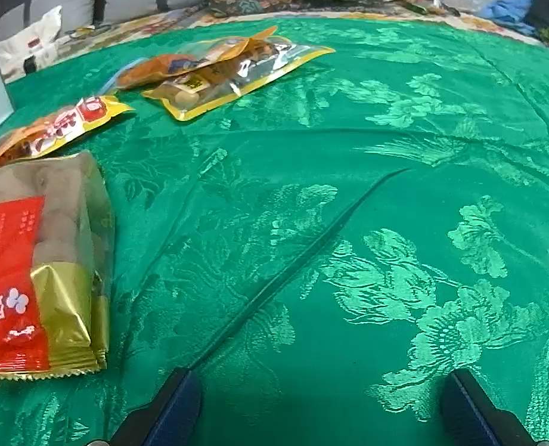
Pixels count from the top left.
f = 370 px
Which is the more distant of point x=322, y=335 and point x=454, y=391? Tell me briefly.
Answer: Given point x=322, y=335 and point x=454, y=391, the farther one from the lens is point x=322, y=335.
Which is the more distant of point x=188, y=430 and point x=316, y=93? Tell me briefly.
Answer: Given point x=188, y=430 and point x=316, y=93, the farther one from the lens is point x=316, y=93.
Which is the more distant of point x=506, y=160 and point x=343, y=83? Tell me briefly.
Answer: Given point x=506, y=160 and point x=343, y=83, the farther one from the lens is point x=343, y=83.
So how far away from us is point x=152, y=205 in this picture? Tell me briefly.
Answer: Looking through the camera, point x=152, y=205 is about 19.4 cm away.
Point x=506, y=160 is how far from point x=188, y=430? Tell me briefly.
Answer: As the crow flies, point x=188, y=430 to point x=506, y=160 is 22.5 cm.
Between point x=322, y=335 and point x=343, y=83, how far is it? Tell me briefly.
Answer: The straight-line distance between point x=343, y=83 and point x=322, y=335 is 22.6 cm.
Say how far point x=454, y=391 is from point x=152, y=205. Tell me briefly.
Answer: The direct distance between point x=454, y=391 and point x=152, y=205 works out to 16.9 cm.
